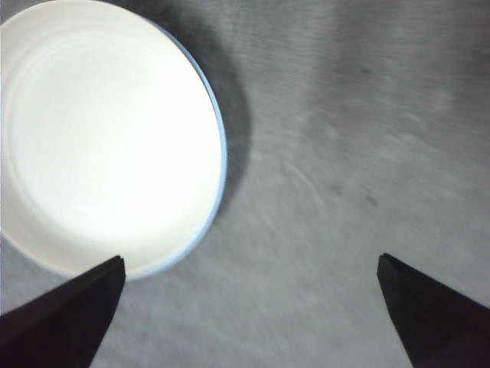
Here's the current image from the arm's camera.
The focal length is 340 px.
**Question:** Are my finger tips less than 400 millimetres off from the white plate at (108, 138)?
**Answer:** yes

